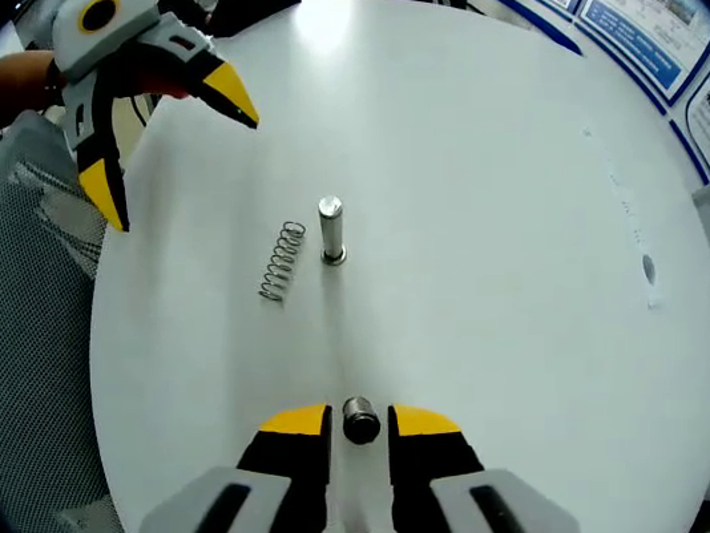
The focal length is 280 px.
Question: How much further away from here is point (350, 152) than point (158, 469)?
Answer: 95 mm

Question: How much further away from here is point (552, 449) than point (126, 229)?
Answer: 21 mm

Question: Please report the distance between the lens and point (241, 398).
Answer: 150 mm

